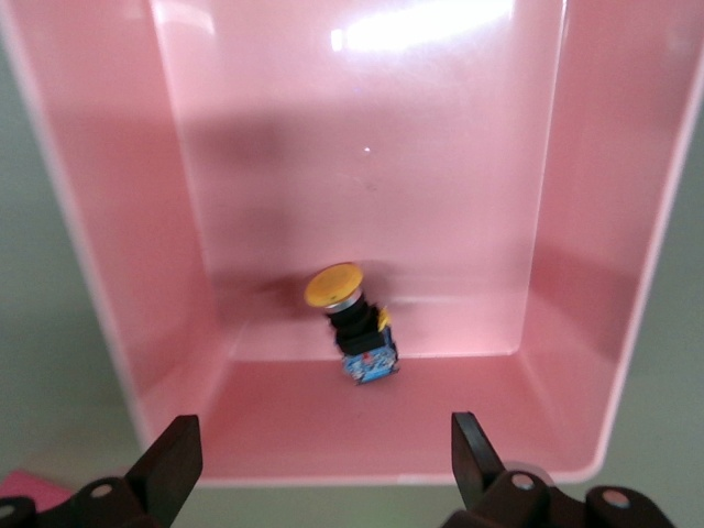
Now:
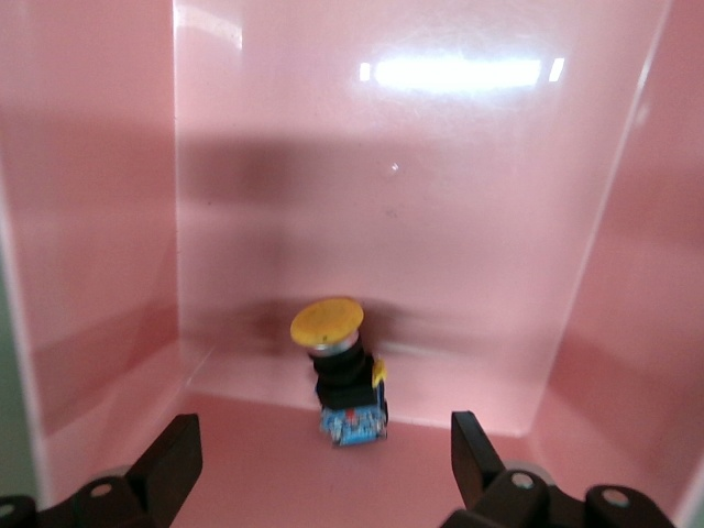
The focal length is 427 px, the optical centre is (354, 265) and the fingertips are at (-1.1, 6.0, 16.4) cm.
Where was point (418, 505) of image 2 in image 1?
[430, 415]
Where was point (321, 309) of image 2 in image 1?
[328, 276]
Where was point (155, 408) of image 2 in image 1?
[211, 376]
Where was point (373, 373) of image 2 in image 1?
[378, 319]
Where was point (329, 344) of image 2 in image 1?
[338, 302]
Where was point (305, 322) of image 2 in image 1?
[316, 288]
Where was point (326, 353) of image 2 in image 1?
[336, 310]
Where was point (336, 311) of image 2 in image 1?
[340, 275]
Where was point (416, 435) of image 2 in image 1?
[424, 365]
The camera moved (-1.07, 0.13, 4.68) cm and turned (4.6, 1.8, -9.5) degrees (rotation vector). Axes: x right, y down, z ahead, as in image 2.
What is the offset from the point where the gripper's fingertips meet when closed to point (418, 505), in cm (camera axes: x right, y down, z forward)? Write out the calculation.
Match in image 1: (430, 415)
Lens distortion: small
With the camera's turn undone = (430, 415) rotated by (-4.6, -1.8, 9.5) degrees = (389, 464)
Parallax in y = 464 - 505 = -41 px
Pixels from centre = 464 - 265 = 199 px
Depth = (focal length * move down - pixels from centre * move ahead) / parallax = (427 * 0.13 - 199 * 4.68) / (-41) = (55.51 - 931.32) / (-41) = -875.81 / (-41) = 21.4 cm
Right of the camera = (x - centre x) * depth / focal length = (418 - 354) * 21.4 / 427 = 3.2 cm
Down from the camera = (y - centre y) * depth / focal length = (505 - 265) * 21.4 / 427 = 12.0 cm
From the fingertips = (right, down, depth) - fingertips = (3.2, 12.0, 21.4) - (-1.1, 6.0, 16.4) = (4.3, 6.0, 5.0) cm
Would the fingertips close on that exact spot? no
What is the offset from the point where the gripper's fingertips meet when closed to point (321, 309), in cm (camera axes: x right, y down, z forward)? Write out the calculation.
Match in image 1: (328, 276)
Lens distortion: small
With the camera's turn undone = (328, 276) rotated by (-4.6, -1.8, 9.5) degrees = (310, 305)
Parallax in x = 310 - 321 = -11 px
Pixels from centre = 310 - 354 = -44 px
Depth = (focal length * move right - pixels from centre * move ahead) / parallax = (427 * (-1.07) - (-44) * 4.68) / (-11) = (-456.89 - (-205.92)) / (-11) = -250.97 / (-11) = 22.8 cm
Right of the camera = (x - centre x) * depth / focal length = (321 - 354) * 22.8 / 427 = -1.8 cm
Down from the camera = (y - centre y) * depth / focal length = (309 - 265) * 22.8 / 427 = 2.3 cm
From the fingertips = (right, down, depth) - fingertips = (-1.8, 2.3, 22.8) - (-1.1, 6.0, 16.4) = (-0.7, -3.7, 6.4) cm
Would the fingertips close on that exact spot? no
